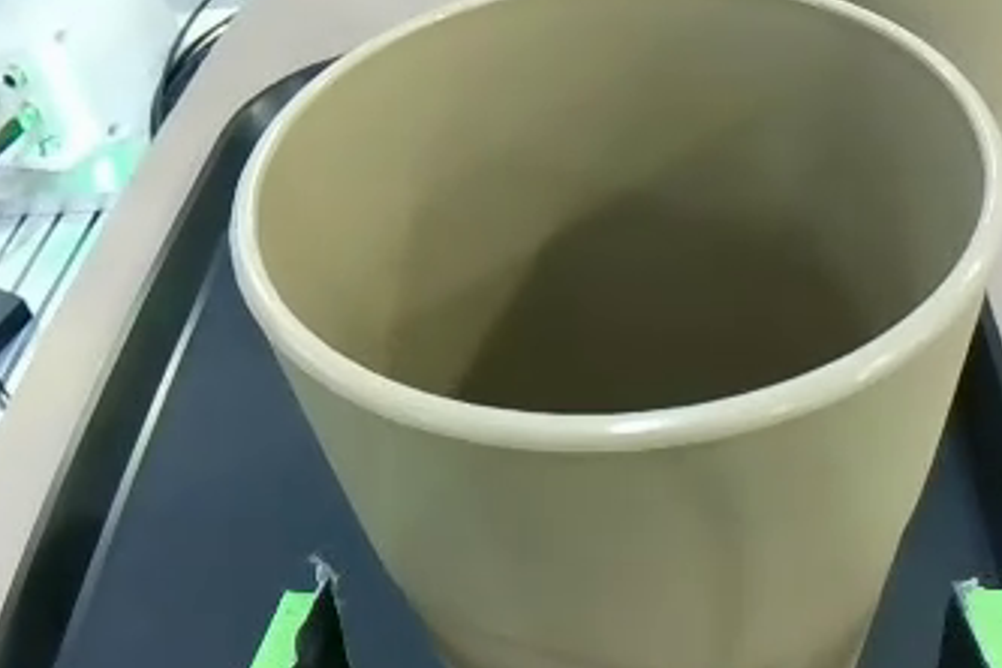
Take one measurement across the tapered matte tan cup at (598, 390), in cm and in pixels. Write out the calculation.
Real size ≈ 7.7 cm
Endpoints: (236, 255), (909, 507)
Size in pixels = √((909 - 236)² + (507 - 255)²) = 719 px
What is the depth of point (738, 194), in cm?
16.7
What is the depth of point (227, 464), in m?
0.30
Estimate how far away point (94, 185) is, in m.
0.64
